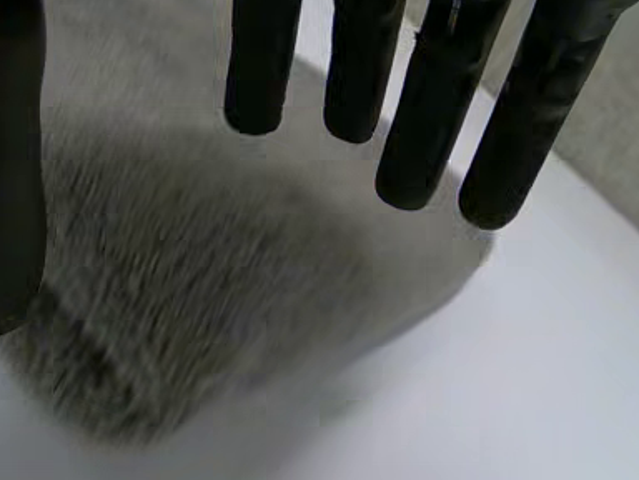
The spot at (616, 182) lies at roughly 63 cm from the camera.
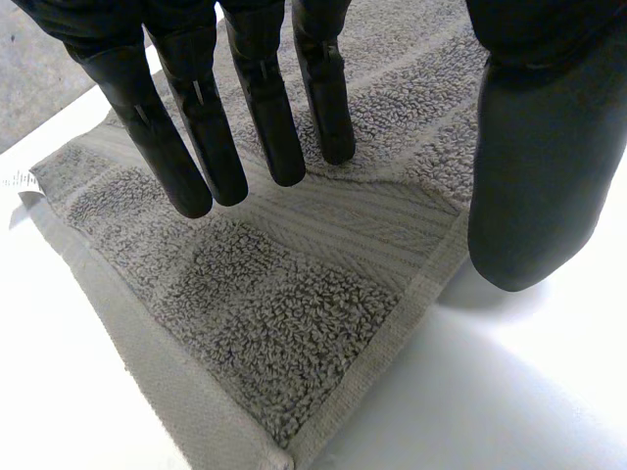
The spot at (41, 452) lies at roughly 17 cm from the camera.
